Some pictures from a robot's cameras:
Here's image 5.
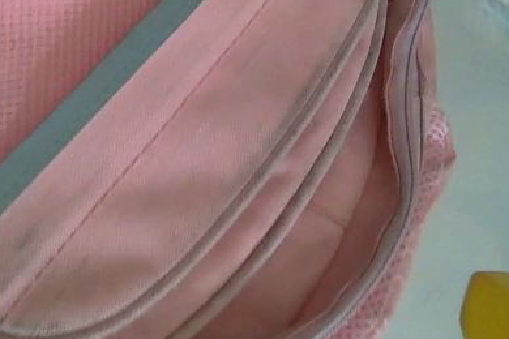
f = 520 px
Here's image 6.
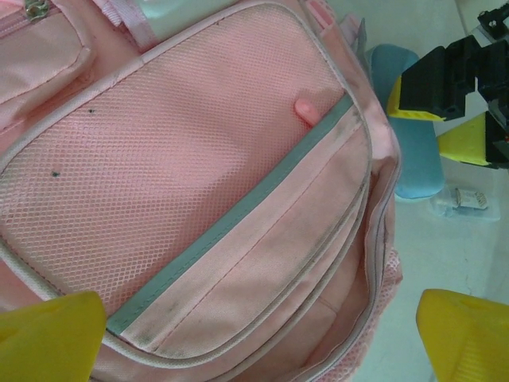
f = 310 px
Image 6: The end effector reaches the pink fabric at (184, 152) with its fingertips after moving 39 millimetres to the left, 19 millimetres up and 86 millimetres forward.
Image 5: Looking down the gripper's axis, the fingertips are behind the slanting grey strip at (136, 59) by 64 millimetres.
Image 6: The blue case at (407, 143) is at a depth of 320 millimetres.
